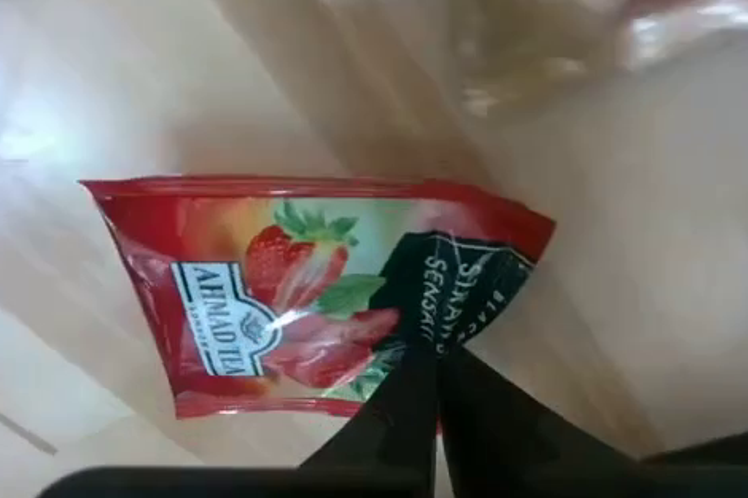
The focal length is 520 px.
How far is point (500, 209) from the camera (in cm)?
8.6
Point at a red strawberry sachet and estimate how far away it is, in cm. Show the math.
Position in the image: (301, 274)
Edge pixels: (139, 298), (518, 291)
Size in the image = √((518 − 139)² + (298 − 291)²) = 379 px
Real size ≈ 7.0 cm
Distance = focal length × real size ÷ size in the image = 520 × 7.0 ÷ 379 = 9.6 cm
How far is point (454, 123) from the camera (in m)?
0.084
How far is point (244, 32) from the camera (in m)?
0.080
